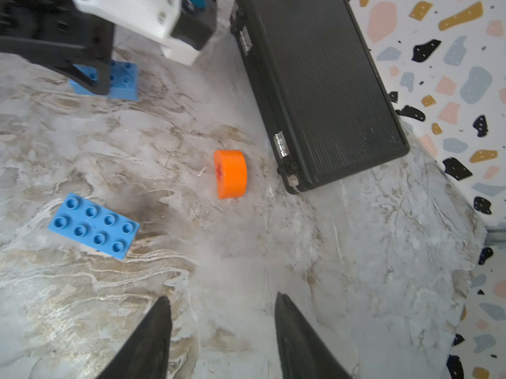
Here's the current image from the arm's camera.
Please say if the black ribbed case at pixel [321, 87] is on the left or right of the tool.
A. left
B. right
B. right

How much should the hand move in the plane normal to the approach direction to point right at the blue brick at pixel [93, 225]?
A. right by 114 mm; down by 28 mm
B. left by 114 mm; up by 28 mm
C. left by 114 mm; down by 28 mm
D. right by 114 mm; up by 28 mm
C. left by 114 mm; down by 28 mm

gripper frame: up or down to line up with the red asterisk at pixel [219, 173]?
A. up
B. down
B. down

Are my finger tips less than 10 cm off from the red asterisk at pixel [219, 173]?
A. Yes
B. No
B. No

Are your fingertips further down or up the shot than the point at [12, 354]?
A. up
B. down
A. up

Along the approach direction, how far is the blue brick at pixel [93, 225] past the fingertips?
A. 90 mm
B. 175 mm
A. 90 mm

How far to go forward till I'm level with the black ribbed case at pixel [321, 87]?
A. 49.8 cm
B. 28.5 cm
B. 28.5 cm

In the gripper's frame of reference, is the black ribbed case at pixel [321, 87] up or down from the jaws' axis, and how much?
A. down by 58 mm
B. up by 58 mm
B. up by 58 mm

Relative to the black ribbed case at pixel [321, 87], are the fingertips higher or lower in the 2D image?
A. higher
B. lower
B. lower

